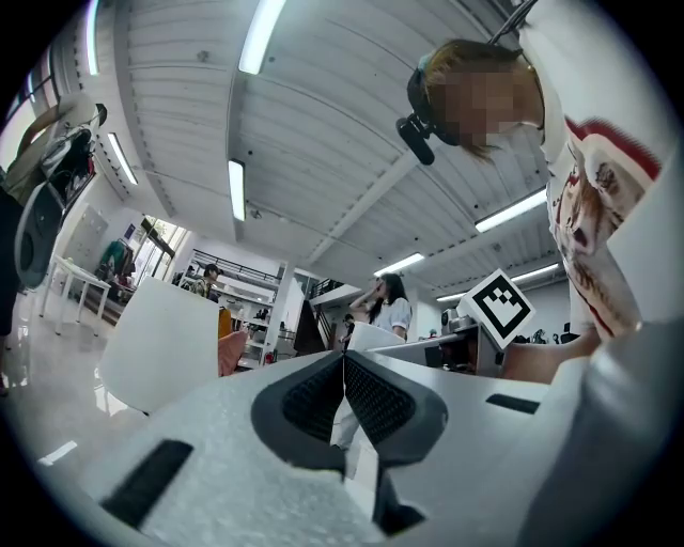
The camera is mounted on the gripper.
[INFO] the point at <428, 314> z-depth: 4.70 m
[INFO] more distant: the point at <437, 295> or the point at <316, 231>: the point at <437, 295>
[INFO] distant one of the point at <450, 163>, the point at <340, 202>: the point at <340, 202>
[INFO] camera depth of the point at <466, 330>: 0.14 m
